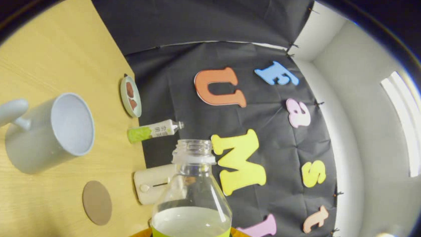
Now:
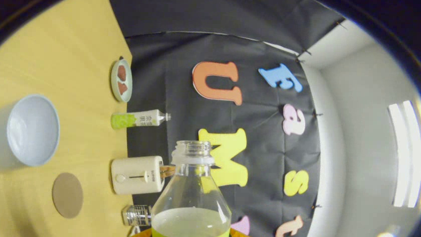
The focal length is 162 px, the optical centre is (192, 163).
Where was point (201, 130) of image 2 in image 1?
[213, 136]
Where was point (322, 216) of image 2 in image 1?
[345, 203]
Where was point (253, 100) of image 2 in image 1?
[256, 100]
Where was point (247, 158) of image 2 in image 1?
[262, 157]
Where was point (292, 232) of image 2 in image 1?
[319, 223]
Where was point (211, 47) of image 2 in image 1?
[205, 55]
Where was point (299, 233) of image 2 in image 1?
[326, 223]
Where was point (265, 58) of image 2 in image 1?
[258, 59]
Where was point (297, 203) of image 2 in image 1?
[319, 193]
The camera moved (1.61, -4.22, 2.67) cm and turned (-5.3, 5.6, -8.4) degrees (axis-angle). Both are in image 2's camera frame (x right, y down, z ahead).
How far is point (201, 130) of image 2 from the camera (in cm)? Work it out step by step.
Match in image 1: (213, 136)
Lens distortion: too large to triangulate
Depth ~ 79.1 cm
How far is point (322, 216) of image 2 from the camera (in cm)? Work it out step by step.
Match in image 1: (345, 203)
Lens distortion: too large to triangulate
Depth ~ 108.0 cm
